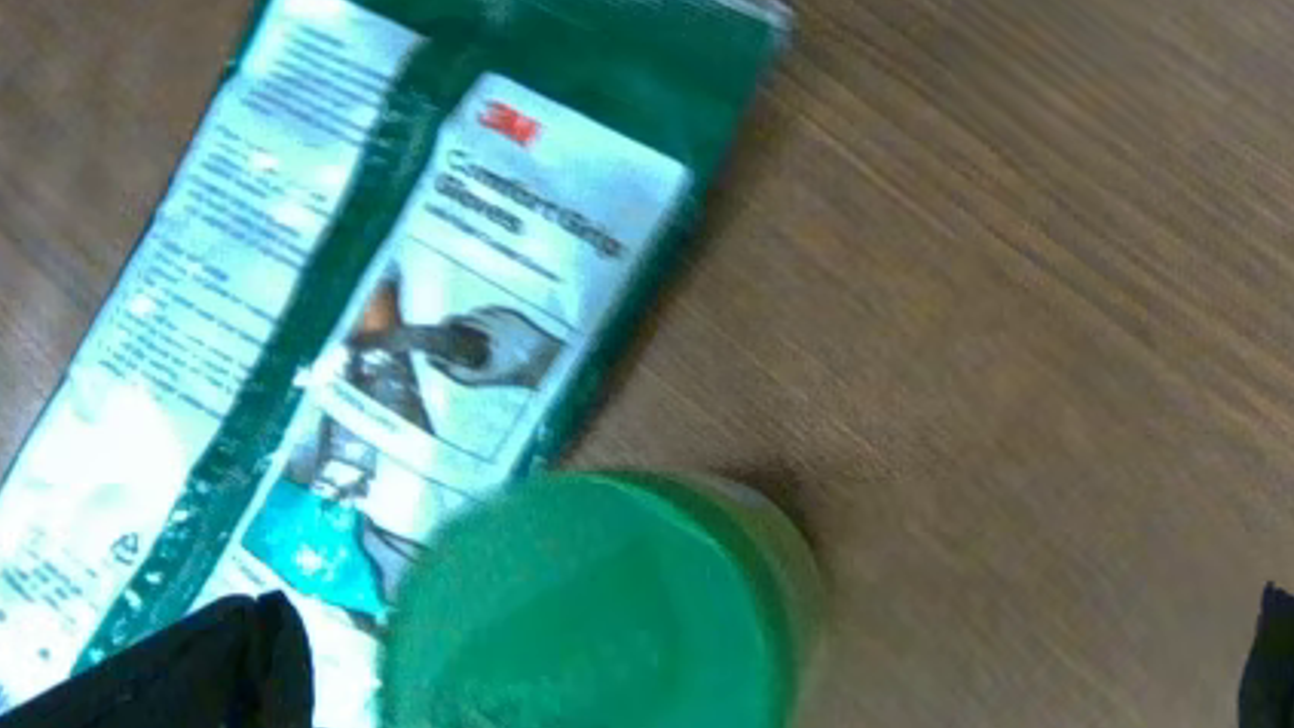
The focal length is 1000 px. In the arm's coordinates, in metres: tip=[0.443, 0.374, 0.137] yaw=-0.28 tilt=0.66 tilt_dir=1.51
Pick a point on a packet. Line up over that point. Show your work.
Packet: pixel (405, 252)
Going straight down, the gripper lands at: (847, 572)
Error right in the picture: about -0.107 m
Error up in the picture: about 0.075 m
Picture right, in the arm's axes = (cos(yaw), sin(yaw)) = (cos(-0.28), sin(-0.28)) = (0.961, -0.276)
Picture up, in the arm's axes = (-sin(yaw), cos(yaw)) = (0.276, 0.961)
Move = error right * picture right + error up * picture up = -0.107 * (0.961, -0.276) + 0.075 * (0.276, 0.961) = (-0.082, 0.102) m
Goal = tip + move = (0.443, 0.374) + (-0.082, 0.102) = (0.361, 0.476) m
Length of the move = sqrt((-0.082)^2 + 0.102^2) = 0.131 m
Lined up before moving (within 0.02 m)? 0.131 >= 0.02, so no
